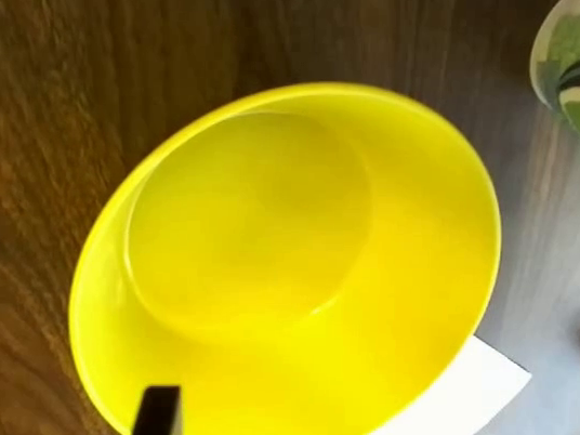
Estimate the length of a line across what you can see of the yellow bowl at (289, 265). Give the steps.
Real size ≈ 16.9 cm
Edges: (82, 377), (487, 174)
Size in pixels = √((487 − 82)² + (377 − 174)²) = 453 px
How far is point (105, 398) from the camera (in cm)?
31.0
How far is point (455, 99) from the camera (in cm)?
35.5
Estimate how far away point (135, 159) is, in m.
0.326
